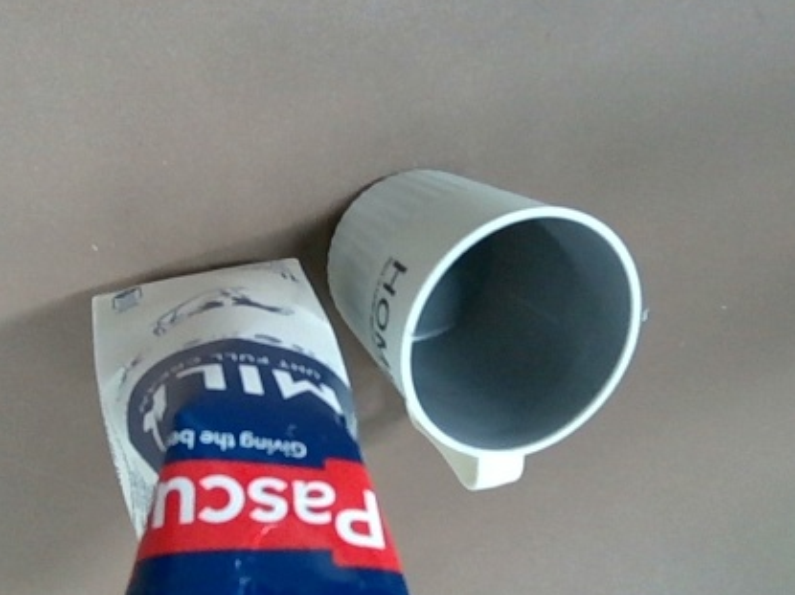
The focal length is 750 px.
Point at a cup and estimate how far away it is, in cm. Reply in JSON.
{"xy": [493, 299], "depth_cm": 30.9}
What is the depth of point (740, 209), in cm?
34.5
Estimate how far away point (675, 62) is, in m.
0.31
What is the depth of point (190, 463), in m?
0.13
